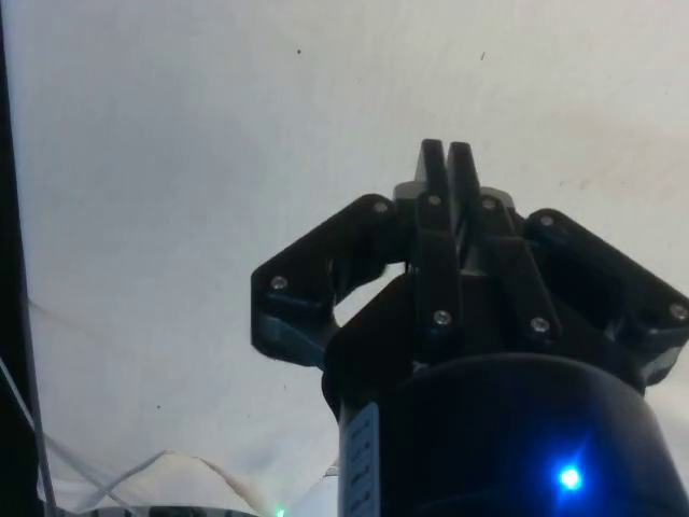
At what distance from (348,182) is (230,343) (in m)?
0.21

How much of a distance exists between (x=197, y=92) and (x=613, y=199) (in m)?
0.31

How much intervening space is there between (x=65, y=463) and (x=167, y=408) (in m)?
0.16

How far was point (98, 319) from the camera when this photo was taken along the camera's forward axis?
0.58m

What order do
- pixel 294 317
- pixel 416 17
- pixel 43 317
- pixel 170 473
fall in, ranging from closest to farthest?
pixel 294 317
pixel 416 17
pixel 43 317
pixel 170 473

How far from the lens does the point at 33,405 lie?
66.1 centimetres

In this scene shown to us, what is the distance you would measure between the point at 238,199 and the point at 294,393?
9.29 inches

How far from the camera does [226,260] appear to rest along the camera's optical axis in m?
0.53

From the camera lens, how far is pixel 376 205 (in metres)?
0.18

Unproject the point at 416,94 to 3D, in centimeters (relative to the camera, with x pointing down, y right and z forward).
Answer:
(-11.7, 4.6, 43.6)

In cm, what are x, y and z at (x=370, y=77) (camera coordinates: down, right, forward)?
(-12.6, 1.6, 42.9)

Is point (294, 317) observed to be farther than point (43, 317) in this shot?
No

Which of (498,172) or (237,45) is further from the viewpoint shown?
(498,172)

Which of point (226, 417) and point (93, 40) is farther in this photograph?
point (226, 417)

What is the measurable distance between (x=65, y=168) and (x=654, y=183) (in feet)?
1.41

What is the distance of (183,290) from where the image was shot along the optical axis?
55.7 centimetres

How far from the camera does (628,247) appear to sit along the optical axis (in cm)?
52.2

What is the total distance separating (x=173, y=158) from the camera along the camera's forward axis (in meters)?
0.47

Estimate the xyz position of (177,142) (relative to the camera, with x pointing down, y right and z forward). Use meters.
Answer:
(-0.090, -0.119, 0.463)

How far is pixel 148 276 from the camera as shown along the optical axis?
547 mm

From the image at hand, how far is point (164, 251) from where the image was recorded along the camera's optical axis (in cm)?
52.8

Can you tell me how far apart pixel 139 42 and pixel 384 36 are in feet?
0.51

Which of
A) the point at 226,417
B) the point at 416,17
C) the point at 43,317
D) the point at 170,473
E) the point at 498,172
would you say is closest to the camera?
the point at 416,17
